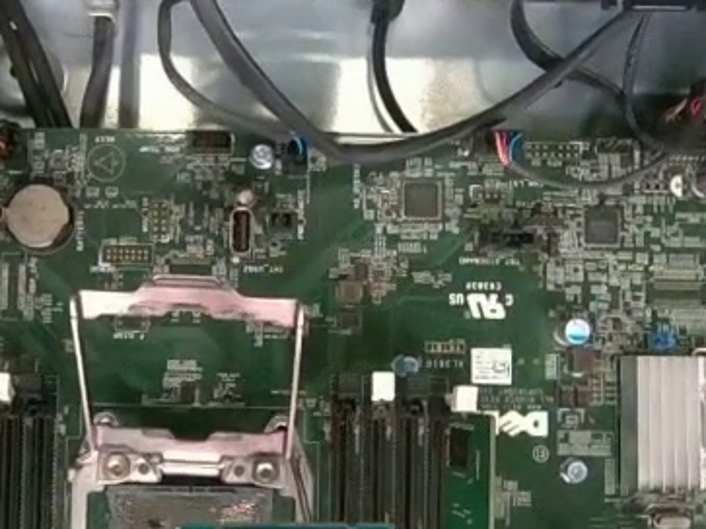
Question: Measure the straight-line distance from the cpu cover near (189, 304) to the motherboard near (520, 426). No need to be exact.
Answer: About 0.11m.

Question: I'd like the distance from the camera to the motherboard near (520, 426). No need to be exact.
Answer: About 0.25m.

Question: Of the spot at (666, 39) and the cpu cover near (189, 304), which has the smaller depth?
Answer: The cpu cover near (189, 304).

